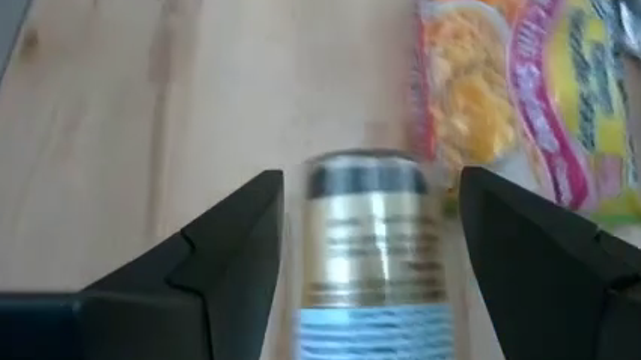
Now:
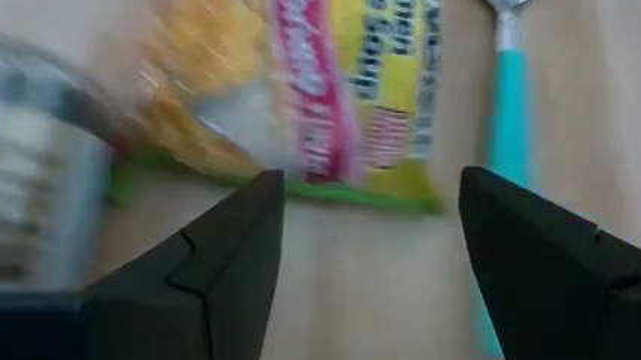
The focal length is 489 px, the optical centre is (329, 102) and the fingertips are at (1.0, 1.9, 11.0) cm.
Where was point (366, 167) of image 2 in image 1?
[599, 199]
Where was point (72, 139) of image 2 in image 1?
[429, 205]
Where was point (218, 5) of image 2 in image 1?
[478, 98]
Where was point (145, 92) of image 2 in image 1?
[446, 164]
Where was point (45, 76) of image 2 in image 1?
[405, 166]
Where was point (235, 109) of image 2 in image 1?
[506, 169]
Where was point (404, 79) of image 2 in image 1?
[612, 132]
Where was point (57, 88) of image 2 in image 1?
[412, 172]
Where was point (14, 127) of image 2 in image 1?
[401, 203]
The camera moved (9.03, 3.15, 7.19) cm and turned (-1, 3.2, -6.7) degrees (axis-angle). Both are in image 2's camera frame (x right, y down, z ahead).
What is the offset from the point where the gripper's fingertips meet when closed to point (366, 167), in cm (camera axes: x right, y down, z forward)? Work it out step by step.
In image 1: (599, 199)
Lens distortion: small
With the camera's turn undone = (599, 199) rotated by (1, -3.2, 6.7) degrees = (551, 216)
Parallax in x = 551 - 366 = 185 px
Pixels from centre = 551 - 329 = 222 px
Depth = (focal length * move right - pixels from centre * move ahead) / parallax = (489 * 9.03 - 222 * 7.19) / 185 = (4415.67 - 1596.18) / 185 = 2819.49 / 185 = 15.2 cm
Right of the camera = (x - centre x) * depth / focal length = (366 - 329) * 15.2 / 489 = 1.2 cm
Down from the camera = (y - centre y) * depth / focal length = (167 - 102) * 15.2 / 489 = 2.0 cm
Offset = (right, down, depth) - fingertips = (1.2, 2.0, 15.2) - (1.0, 1.9, 11.0) = (0.2, 0.1, 4.2) cm
Is that point where the fingertips would close? no
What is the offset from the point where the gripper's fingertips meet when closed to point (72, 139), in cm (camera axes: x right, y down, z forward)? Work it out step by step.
In image 1: (429, 205)
Lens distortion: small
With the camera's turn undone = (429, 205) rotated by (1, -3.2, 6.7) degrees = (389, 204)
Parallax in x = 389 - 72 = 317 px
Pixels from centre = 389 - 329 = 60 px
Depth = (focal length * move right - pixels from centre * move ahead) / parallax = (489 * 9.03 - 60 * 7.19) / 317 = (4415.67 - 431.4) / 317 = 3984.27 / 317 = 12.6 cm
Right of the camera = (x - centre x) * depth / focal length = (72 - 329) * 12.6 / 489 = -6.6 cm
Down from the camera = (y - centre y) * depth / focal length = (139 - 102) * 12.6 / 489 = 1.0 cm
Offset = (right, down, depth) - fingertips = (-6.6, 1.0, 12.6) - (1.0, 1.9, 11.0) = (-7.6, -0.9, 1.6) cm
Is that point where the fingertips would close? no
